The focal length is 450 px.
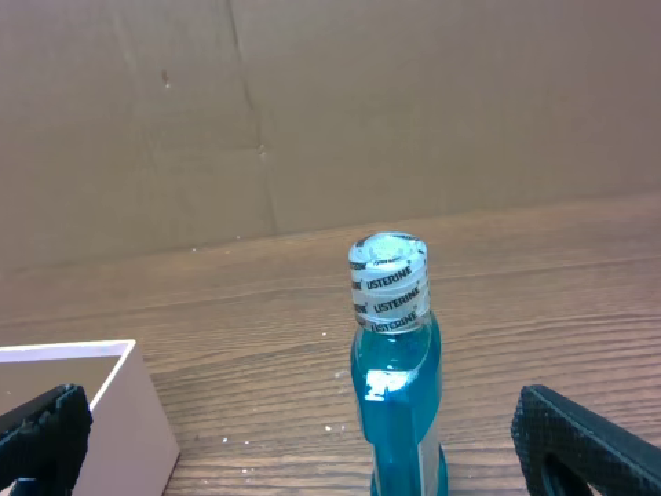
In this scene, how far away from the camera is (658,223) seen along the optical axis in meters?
0.528

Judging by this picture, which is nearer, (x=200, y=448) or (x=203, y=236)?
(x=200, y=448)

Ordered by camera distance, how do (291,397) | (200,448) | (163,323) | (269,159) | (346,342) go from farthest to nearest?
(269,159) > (163,323) > (346,342) > (291,397) > (200,448)

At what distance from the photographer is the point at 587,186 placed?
609 mm

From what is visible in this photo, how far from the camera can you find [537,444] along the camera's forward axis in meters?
0.089

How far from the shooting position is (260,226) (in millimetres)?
633

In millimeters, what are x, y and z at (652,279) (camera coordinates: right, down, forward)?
(297, 29, 437)

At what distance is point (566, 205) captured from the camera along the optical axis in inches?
23.67

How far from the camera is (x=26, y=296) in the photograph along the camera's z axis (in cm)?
58.0

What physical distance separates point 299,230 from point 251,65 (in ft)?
0.747

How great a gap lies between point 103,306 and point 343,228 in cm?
33.0

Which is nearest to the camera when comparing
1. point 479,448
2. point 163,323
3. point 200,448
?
point 479,448

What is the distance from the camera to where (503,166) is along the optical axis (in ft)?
1.953

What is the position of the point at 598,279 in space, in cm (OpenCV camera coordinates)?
(25.6, 3.0, 44.7)

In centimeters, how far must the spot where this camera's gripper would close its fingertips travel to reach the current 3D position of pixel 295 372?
29.6

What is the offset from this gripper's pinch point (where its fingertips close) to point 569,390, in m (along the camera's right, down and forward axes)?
(0.177, 0.067, 0.235)

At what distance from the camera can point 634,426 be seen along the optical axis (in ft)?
0.982

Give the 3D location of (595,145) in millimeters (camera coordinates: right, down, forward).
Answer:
(331, -129, 584)

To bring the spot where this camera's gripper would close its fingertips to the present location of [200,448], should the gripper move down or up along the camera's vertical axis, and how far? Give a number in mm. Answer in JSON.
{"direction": "down", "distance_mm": 112}

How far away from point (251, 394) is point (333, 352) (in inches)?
3.21

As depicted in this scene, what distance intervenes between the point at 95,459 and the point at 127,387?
4.4 centimetres

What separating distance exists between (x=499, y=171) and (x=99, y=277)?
56.1cm

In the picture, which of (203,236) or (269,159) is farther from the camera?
(203,236)

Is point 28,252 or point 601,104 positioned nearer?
point 601,104

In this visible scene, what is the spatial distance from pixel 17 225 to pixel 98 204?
0.139 m

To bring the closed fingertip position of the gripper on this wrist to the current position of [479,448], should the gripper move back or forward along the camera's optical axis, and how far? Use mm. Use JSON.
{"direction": "forward", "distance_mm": 202}

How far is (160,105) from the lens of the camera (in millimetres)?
556
